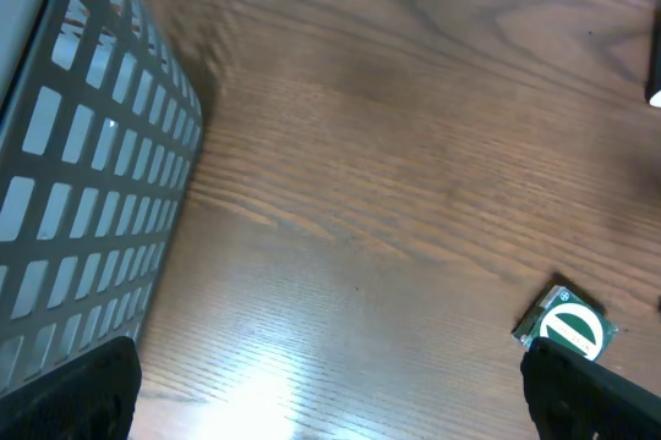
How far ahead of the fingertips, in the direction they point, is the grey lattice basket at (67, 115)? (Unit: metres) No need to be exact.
0.10
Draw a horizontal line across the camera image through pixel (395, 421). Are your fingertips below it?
no
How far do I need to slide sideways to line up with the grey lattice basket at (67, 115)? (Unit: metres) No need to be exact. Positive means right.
-0.11
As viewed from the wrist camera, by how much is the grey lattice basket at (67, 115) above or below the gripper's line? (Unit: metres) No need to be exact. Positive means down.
-0.04
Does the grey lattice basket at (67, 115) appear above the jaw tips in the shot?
yes
